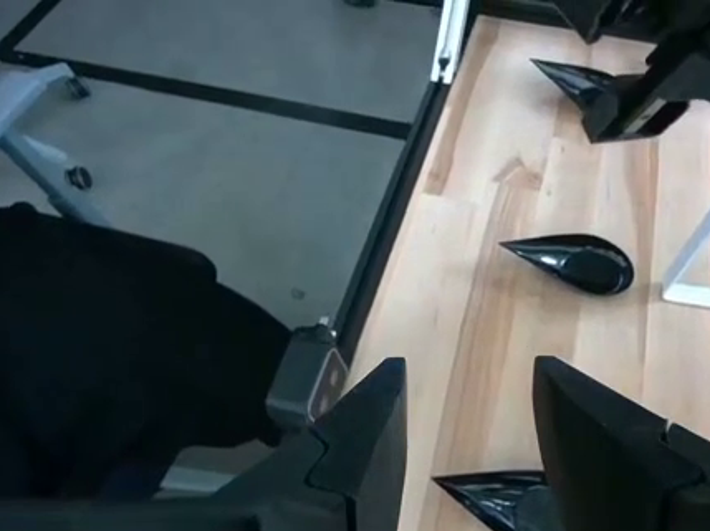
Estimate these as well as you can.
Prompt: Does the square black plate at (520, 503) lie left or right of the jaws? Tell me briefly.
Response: Right.

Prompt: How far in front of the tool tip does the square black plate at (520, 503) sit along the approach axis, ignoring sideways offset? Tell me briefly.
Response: Roughly 137 mm.

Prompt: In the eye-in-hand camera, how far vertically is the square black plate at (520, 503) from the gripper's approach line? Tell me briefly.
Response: 152 mm down.

